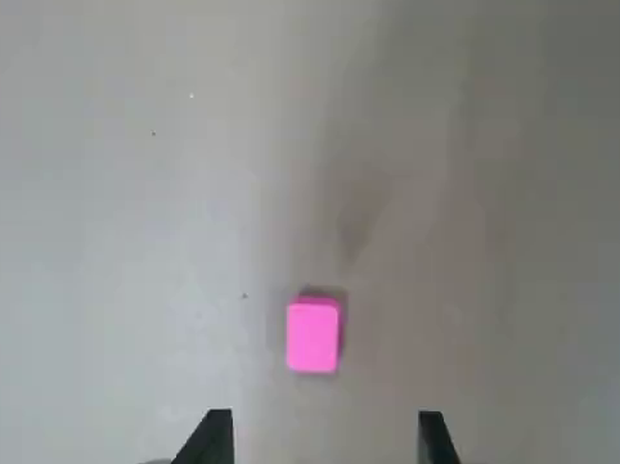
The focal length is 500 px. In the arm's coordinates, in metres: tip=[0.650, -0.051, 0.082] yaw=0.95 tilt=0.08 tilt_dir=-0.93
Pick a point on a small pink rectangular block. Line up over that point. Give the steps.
Small pink rectangular block: at (313, 325)
Spot straight below the gripper: (342, 343)
Offset right in the picture ≈ -0.013 m
Offset up in the picture ≈ 0.010 m
Picture right, in the arm's axes = (cos(yaw), sin(yaw)) = (cos(0.95), sin(0.95)) = (0.582, 0.813)
Picture up, in the arm's axes = (-sin(yaw), cos(yaw)) = (-0.813, 0.582)
Move = offset right × picture right + offset up × picture up = -0.013 × (0.582, 0.813) + 0.010 × (-0.813, 0.582) = (-0.016, -0.005) m
New position = tip + move = (0.650, -0.051) + (-0.016, -0.005) = (0.634, -0.056) m
Length of the move = √((-0.016)² + (-0.005)²) = 0.017 m
Lined up before moving (within 0.02 m)? 0.017 < 0.02, so yes
